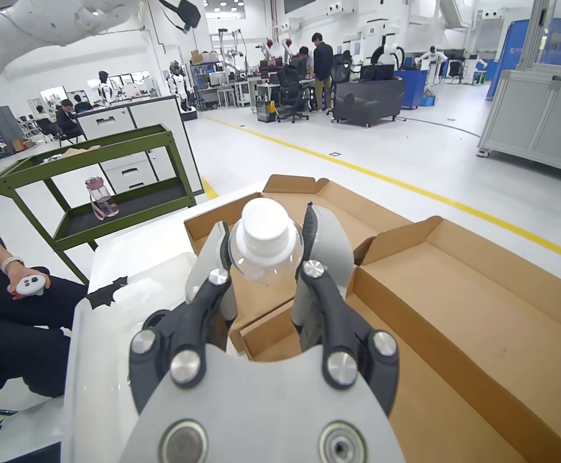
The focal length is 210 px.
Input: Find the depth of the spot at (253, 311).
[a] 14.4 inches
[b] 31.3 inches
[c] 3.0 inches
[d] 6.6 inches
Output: [a] 14.4 inches
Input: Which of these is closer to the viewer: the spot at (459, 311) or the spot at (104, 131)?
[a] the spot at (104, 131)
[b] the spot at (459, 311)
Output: [b] the spot at (459, 311)
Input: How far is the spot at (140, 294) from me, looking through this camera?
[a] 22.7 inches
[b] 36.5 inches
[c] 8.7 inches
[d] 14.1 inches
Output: [d] 14.1 inches
